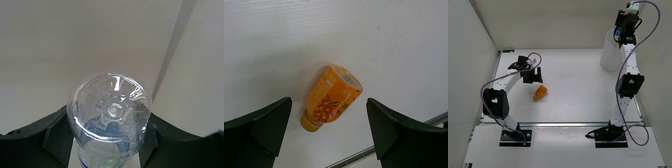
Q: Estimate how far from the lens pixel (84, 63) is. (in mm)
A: 311 millimeters
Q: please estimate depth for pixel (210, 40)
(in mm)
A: 281 millimeters
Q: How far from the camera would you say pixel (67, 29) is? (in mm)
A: 262 millimeters
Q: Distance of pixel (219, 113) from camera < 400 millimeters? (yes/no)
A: Yes
